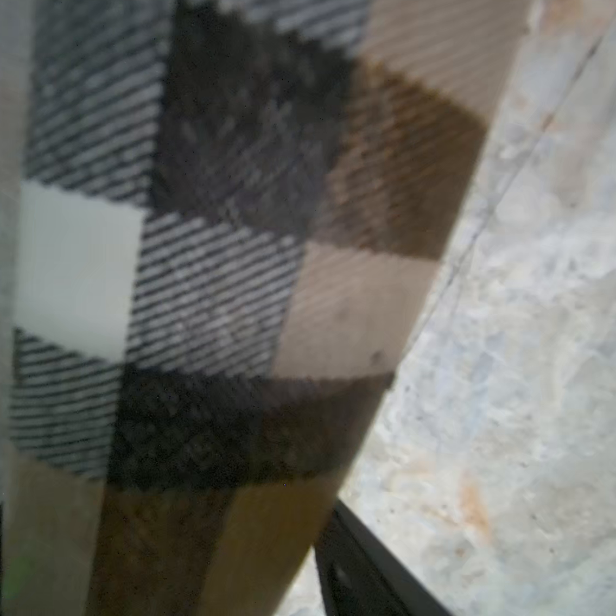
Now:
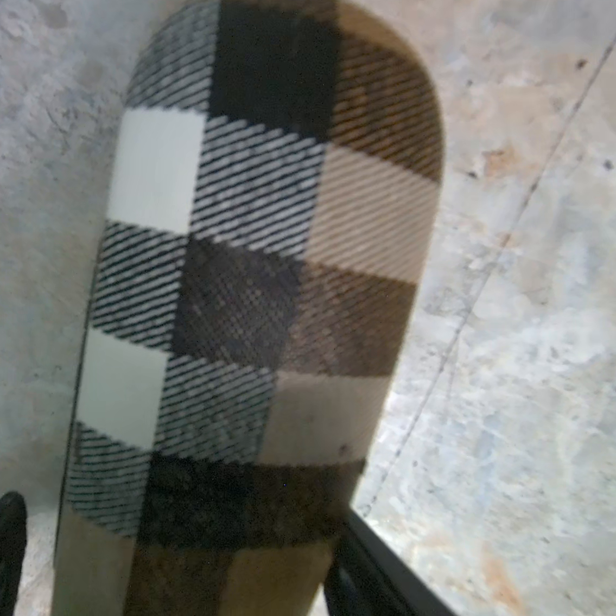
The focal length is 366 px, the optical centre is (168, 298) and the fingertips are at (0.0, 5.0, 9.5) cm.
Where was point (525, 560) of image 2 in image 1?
[500, 485]
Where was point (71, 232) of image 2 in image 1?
out of view
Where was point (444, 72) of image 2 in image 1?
out of view
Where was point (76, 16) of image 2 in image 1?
out of view
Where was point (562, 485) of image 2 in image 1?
[550, 410]
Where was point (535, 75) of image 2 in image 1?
out of view
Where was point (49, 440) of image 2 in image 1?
out of view
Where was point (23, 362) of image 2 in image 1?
out of view
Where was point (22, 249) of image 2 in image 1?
out of view
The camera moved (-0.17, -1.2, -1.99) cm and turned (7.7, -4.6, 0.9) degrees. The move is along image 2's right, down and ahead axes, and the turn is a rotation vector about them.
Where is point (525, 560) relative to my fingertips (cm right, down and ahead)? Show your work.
In image 1: (500, 485)
Lens distortion: small
With the camera's turn undone = (500, 485) rotated by (-7.7, 4.6, -0.9) degrees = (596, 566)
Disparity in x = 596 - 525 = 71 px
Pixels from centre = 596 - 168 = 428 px
Depth = (focal length * move right - pixels from centre * move ahead) / disparity = (366 * (-0.17) - 428 * (-1.99)) / 71 = (-62.22 - (-851.72)) / 71 = 789.5 / 71 = 11.1 cm
Right of the camera: about 10.9 cm
Down from the camera: about 7.5 cm
From the fingertips = (right, down, depth) - fingertips = (10.9, 7.5, 11.1) - (0.0, 5.0, 9.5) = (10.9, 2.5, 1.6) cm
Would the fingertips close on that exact spot? no
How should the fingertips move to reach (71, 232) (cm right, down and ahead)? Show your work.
In image 1: out of view, so can't triangulate
Depth by eye: about 9.2 cm
Right of the camera = (x - centre x) * depth / focal length = (71 - 168) * 9.2 / 366 = -2.4 cm
Down from the camera = (y - centre y) * depth / focal length = (232 - 298) * 9.2 / 366 = -1.7 cm
From the fingertips = (right, down, depth) - fingertips = (-2.4, -1.7, 9.2) - (0.0, 5.0, 9.5) = (-2.4, -6.7, -0.3) cm
Would the fingertips close on that exact spot? no
